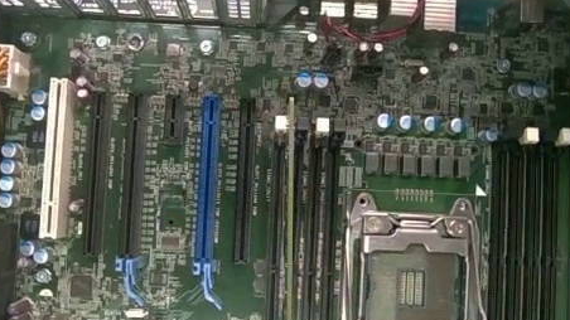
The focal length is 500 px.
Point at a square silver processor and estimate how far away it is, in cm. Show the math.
Location: (411, 305)
Edge pixels: (341, 286), (479, 289)
Apparent span = sqrt((479 - 341)^2 + (289 - 286)^2) = 138 px
True span: about 7.9 cm
Depth = focal length * true span / apparent span = 500 * 7.9 / 138 = 28.6 cm
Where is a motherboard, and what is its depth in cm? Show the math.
Location: (221, 192)
Edge pixels: (22, 236), (568, 232)
Apparent span = sqrt((568 - 22)^2 + (236 - 232)^2) = 546 px
True span: about 30.8 cm
Depth = focal length * true span / apparent span = 500 * 30.8 / 546 = 28.2 cm
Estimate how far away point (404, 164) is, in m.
0.28
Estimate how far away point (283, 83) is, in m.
0.28
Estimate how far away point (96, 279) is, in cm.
27.6
